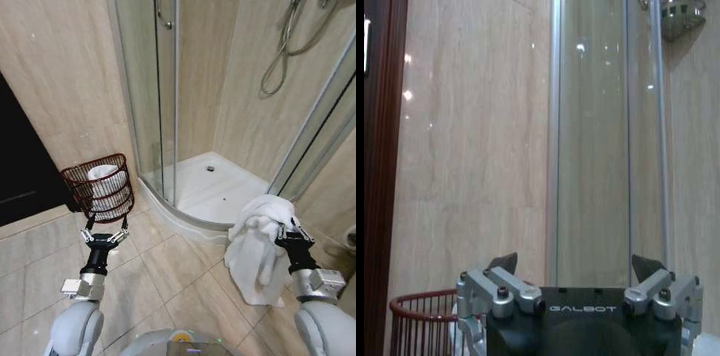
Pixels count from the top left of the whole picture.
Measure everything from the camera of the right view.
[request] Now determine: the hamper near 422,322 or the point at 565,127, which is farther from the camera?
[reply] point at 565,127
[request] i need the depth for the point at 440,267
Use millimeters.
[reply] 771
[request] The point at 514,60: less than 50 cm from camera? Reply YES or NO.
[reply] NO
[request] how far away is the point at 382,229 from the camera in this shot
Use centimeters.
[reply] 69.5
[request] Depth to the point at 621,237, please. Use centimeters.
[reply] 64.7
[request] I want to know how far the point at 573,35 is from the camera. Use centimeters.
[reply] 101.9
